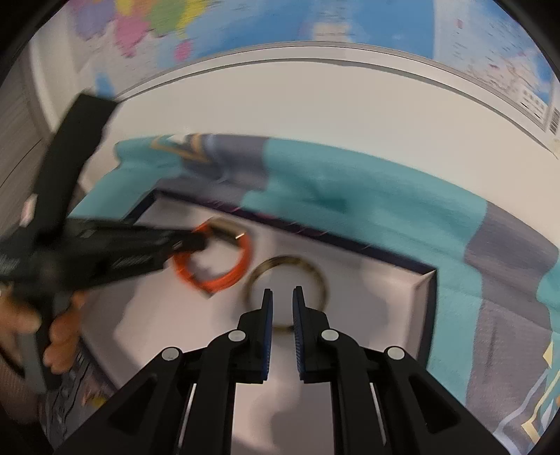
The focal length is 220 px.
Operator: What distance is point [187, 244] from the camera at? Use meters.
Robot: The camera is 0.169m from point [187, 244].
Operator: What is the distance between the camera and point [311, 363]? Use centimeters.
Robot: It's roughly 6.8cm from the lens.
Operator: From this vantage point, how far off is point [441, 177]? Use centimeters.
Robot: Point [441, 177] sits about 16.6cm away.
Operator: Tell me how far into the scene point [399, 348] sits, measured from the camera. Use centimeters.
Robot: 6.7cm, roughly.
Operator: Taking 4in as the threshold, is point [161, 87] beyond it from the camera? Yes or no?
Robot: Yes
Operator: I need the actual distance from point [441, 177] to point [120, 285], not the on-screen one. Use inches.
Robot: About 13.9in.
